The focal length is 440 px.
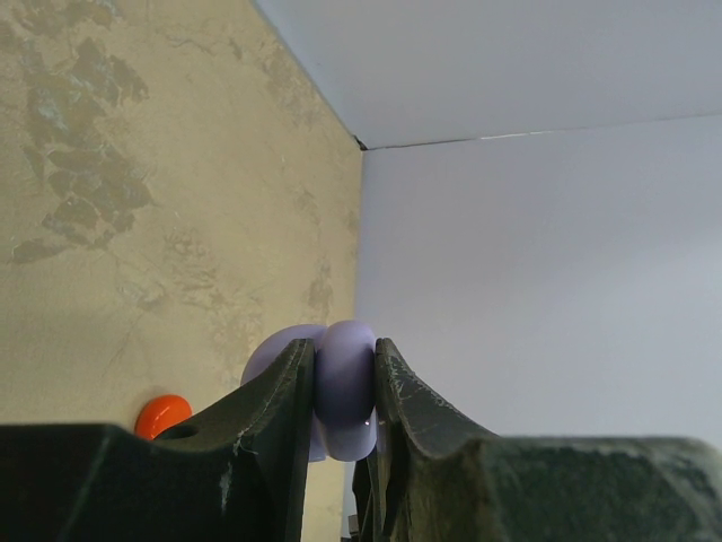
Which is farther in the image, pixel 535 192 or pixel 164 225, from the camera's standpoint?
pixel 535 192

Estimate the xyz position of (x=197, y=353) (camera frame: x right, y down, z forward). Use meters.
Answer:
(-0.156, 0.073, 0.404)

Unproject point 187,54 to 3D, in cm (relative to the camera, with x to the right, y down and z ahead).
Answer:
(-16.2, -20.0, 39.4)

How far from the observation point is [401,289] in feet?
2.650

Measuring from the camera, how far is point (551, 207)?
76.1 centimetres

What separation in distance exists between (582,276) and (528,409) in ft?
0.774

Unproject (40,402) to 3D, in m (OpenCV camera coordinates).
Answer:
(-0.203, 0.079, 0.269)

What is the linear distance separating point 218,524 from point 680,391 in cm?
78.4

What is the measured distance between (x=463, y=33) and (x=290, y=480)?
611 millimetres

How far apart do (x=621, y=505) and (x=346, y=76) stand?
71.1cm

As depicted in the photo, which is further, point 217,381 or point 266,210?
point 266,210

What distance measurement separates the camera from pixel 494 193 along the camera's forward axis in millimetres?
795

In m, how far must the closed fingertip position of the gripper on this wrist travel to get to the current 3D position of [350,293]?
0.632

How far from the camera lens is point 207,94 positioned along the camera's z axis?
419 mm

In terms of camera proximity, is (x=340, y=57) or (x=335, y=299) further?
(x=335, y=299)

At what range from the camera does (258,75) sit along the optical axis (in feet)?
1.654

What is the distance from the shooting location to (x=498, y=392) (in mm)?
723

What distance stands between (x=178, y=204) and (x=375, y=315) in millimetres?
484

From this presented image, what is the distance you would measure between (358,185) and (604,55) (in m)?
0.433

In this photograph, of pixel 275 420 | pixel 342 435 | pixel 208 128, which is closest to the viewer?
pixel 275 420

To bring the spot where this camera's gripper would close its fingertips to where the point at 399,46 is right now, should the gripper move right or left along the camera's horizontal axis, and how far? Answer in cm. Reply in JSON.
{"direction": "right", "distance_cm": 5.4}

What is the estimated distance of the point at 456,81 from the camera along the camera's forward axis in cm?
66.8

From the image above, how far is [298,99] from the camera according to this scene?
0.600 m

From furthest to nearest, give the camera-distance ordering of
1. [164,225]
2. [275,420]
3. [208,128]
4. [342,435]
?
[208,128] → [164,225] → [342,435] → [275,420]

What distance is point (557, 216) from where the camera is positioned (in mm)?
754

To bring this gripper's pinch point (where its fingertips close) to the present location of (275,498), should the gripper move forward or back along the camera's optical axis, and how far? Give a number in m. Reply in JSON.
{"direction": "back", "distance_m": 0.069}

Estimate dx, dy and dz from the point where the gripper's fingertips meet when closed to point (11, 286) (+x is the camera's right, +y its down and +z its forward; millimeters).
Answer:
(-200, -18, 106)
